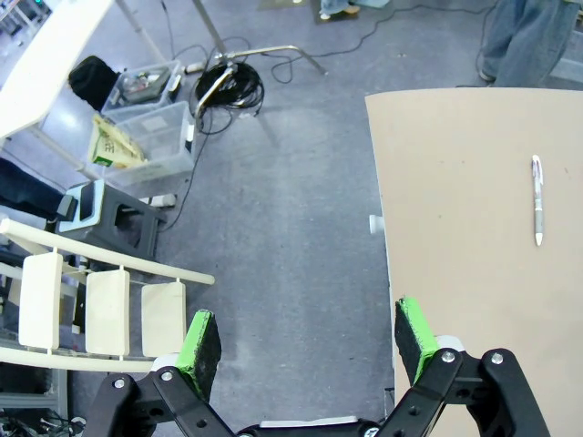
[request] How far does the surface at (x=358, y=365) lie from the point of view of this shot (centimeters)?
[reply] Maybe 116.9 centimeters.
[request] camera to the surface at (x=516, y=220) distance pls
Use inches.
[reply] Somewhere near 15.2 inches.
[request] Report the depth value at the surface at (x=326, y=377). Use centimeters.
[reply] About 117.9 centimeters.
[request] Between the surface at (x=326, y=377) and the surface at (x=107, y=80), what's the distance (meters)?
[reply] Around 2.223 meters, point to point.
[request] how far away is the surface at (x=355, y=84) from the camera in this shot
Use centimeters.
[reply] I'd estimate 161.0 centimeters.
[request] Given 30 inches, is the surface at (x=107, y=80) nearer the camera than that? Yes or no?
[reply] No.
